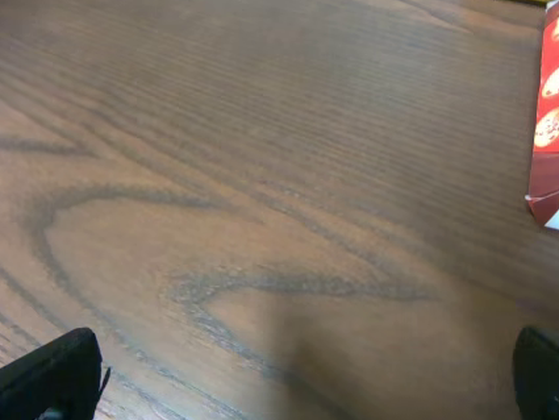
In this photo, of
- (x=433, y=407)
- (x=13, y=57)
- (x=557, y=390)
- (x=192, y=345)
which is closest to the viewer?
(x=557, y=390)

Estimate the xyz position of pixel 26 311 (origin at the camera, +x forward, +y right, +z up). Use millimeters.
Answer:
(201, -116, -46)

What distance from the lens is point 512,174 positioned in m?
0.22

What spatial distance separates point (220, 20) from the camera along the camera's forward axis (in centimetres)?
29.4

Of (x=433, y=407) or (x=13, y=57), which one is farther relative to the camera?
(x=13, y=57)

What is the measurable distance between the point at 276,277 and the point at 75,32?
22.9 centimetres

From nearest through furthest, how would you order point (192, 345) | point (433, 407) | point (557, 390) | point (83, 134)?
point (557, 390) < point (433, 407) < point (192, 345) < point (83, 134)

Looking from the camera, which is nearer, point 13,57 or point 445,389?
point 445,389

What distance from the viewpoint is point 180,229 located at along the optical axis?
21.6 centimetres

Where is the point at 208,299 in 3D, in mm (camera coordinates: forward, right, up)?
(197, -32, -41)

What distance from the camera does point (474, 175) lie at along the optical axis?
21.8 cm

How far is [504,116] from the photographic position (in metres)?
0.23

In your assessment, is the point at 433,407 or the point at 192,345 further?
the point at 192,345

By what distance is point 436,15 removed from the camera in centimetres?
28.1

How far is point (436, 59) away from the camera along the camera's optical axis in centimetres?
26.1

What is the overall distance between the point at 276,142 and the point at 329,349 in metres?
0.11

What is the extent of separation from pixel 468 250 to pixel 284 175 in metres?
0.10

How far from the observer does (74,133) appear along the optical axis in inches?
9.93

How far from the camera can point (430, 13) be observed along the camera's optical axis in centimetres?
28.2

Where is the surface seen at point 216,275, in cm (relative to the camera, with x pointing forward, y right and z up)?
(20.2, -2.9, -3.1)

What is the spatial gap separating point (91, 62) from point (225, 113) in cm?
10.4

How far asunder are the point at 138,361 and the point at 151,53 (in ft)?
0.64

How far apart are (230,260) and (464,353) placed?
0.11 m
